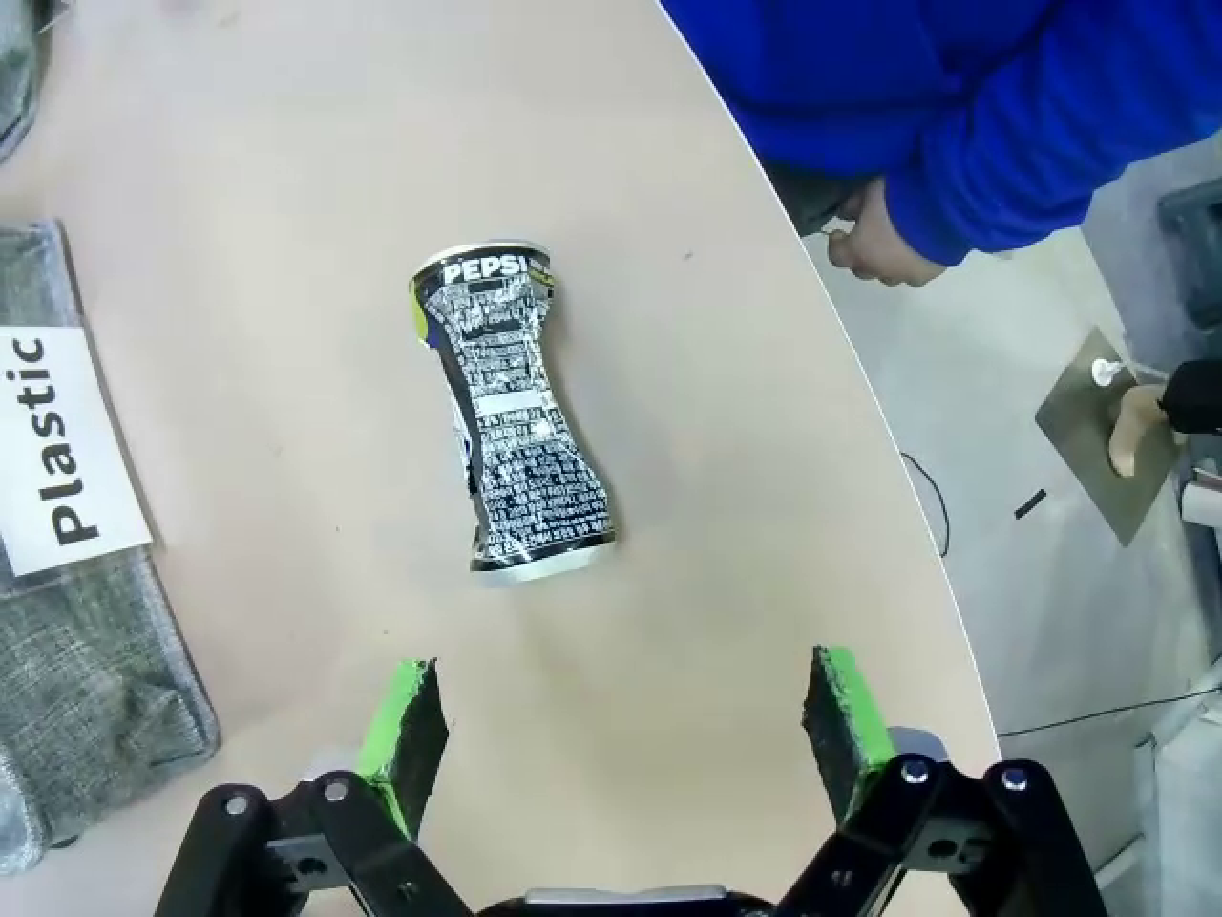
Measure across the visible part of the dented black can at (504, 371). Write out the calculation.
Actual size: about 10.7 cm
Edges: (476, 246), (551, 576)
Size in the image = sqrt((551 - 476)^2 + (576 - 246)^2) = 338 px
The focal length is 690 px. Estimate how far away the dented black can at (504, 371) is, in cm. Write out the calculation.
Distance = focal length * actual size / size in the image = 690 * 10.7 / 338 = 21.8 cm
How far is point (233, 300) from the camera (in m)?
0.26
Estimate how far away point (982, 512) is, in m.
1.15
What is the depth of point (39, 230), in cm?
24.3
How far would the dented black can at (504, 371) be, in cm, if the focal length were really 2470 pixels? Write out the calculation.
Distance = focal length * actual size / size in the image = 2470 * 10.7 / 338 = 78.2 cm
